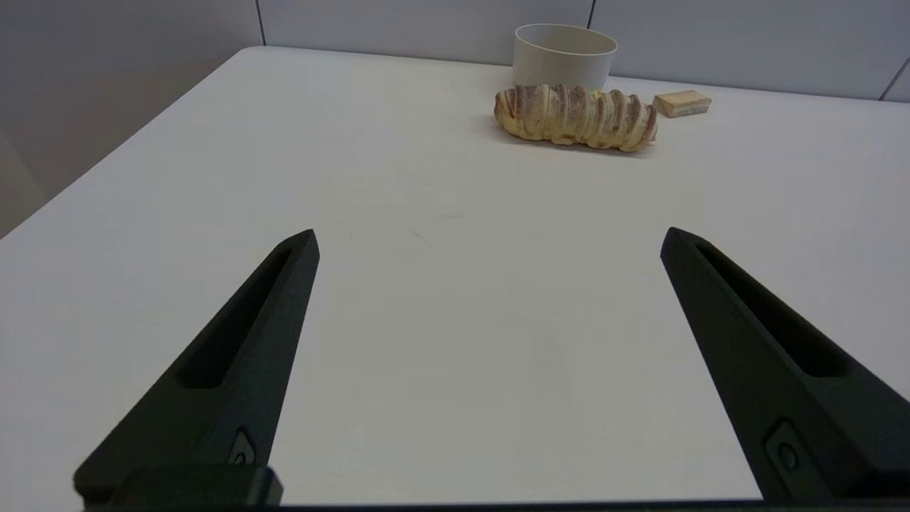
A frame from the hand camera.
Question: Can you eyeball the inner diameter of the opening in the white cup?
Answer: Around 10.2 cm.

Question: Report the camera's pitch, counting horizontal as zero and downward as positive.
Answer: Around 41 deg.

